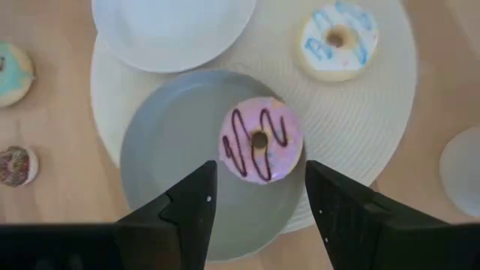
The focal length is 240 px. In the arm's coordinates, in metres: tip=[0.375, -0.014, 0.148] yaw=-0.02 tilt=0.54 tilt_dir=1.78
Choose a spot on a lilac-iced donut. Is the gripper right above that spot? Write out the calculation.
Lilac-iced donut: at (260, 145)
Spot straight below the gripper: (267, 176)
Gap right in the picture ≈ -0.004 m
Gap up in the picture ≈ 0.023 m
Picture right, in the arm's axes = (cos(yaw), sin(yaw)) = (cos(-0.02), sin(-0.02)) = (1.000, -0.020)
Picture up, in the arm's axes = (-sin(yaw), cos(yaw)) = (0.020, 1.000)
Move = gap right * picture right + gap up * picture up = -0.004 * (1.000, -0.020) + 0.023 * (0.020, 1.000) = (-0.004, 0.023) m
Target = tip + move = (0.375, -0.014) + (-0.004, 0.023) = (0.371, 0.009) m
Distance to move = sqrt((-0.004)^2 + 0.023^2) = 0.023 m
Lined up (within 0.02 m)? 0.023 >= 0.02, so no
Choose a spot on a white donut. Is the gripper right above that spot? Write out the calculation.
White donut: at (335, 47)
Spot straight below the gripper: (267, 176)
Gap right in the picture ≈ 0.069 m
Gap up in the picture ≈ 0.125 m
Picture right, in the arm's axes = (cos(yaw), sin(yaw)) = (cos(-0.02), sin(-0.02)) = (1.000, -0.020)
Picture up, in the arm's axes = (-sin(yaw), cos(yaw)) = (0.020, 1.000)
Move = gap right * picture right + gap up * picture up = 0.069 * (1.000, -0.020) + 0.125 * (0.020, 1.000) = (0.072, 0.124) m
Target = tip + move = (0.375, -0.014) + (0.072, 0.124) = (0.447, 0.110) m
Distance to move = sqrt(0.072^2 + 0.124^2) = 0.143 m
Lined up (within 0.02 m)? 0.143 >= 0.02, so no
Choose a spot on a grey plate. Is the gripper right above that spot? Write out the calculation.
Grey plate: at (170, 141)
Spot straight below the gripper: (267, 176)
Gap right in the picture ≈ -0.106 m
Gap up in the picture ≈ 0.037 m
Picture right, in the arm's axes = (cos(yaw), sin(yaw)) = (cos(-0.02), sin(-0.02)) = (1.000, -0.020)
Picture up, in the arm's axes = (-sin(yaw), cos(yaw)) = (0.020, 1.000)
Move = gap right * picture right + gap up * picture up = -0.106 * (1.000, -0.020) + 0.037 * (0.020, 1.000) = (-0.105, 0.039) m
Target = tip + move = (0.375, -0.014) + (-0.105, 0.039) = (0.270, 0.025) m
Distance to move = sqrt((-0.105)^2 + 0.039^2) = 0.112 m
Lined up (within 0.02 m)? 0.112 >= 0.02, so no
